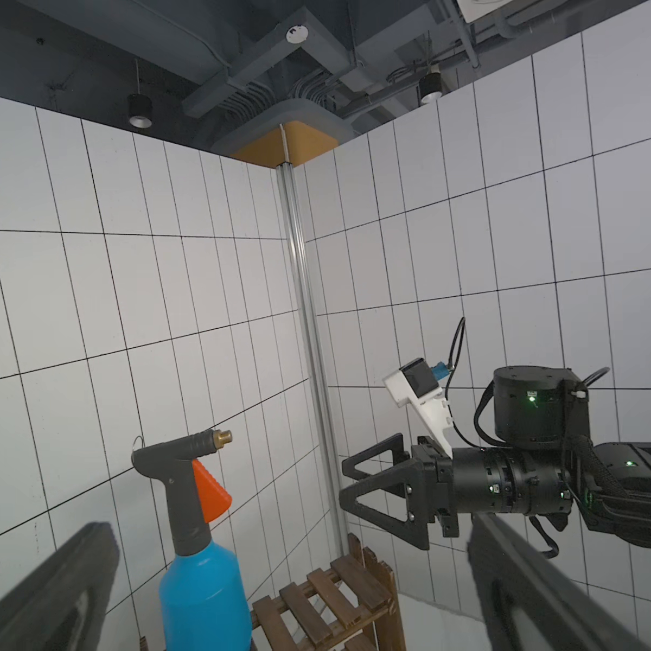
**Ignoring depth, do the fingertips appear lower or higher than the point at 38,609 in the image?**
higher

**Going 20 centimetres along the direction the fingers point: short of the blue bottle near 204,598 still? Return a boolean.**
false

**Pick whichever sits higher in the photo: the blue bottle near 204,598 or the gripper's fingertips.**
the gripper's fingertips

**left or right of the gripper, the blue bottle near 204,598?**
left

